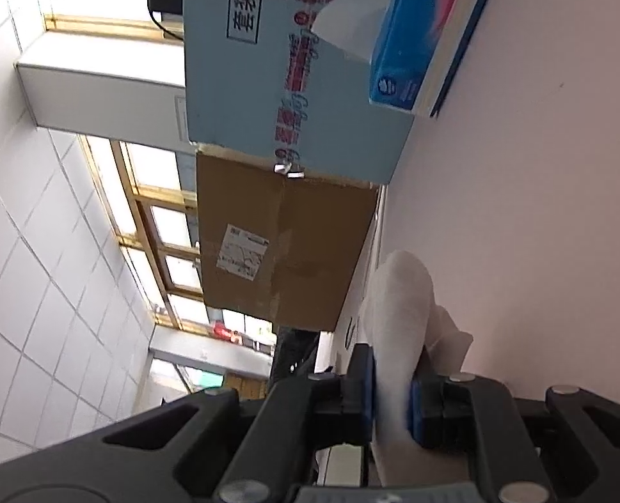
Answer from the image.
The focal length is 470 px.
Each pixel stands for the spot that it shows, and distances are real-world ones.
### need distance the spot at (x=180, y=48) to the spot at (x=143, y=197)
Round it. Don't use digits.
One hundred sixty centimetres

### Is the spot at (x=144, y=292) or is the spot at (x=88, y=62) the farther one from the camera?
The spot at (x=144, y=292)

### I'm checking: the spot at (x=414, y=213) further than 20 centimetres from the camera? Return a boolean.
True

### Give me the range from the camera to the spot at (x=49, y=259). Round it. Don't use digits.
Three hundred seven centimetres

### am i right that the spot at (x=143, y=197) is further from camera than the spot at (x=98, y=121)
Return a boolean.
True

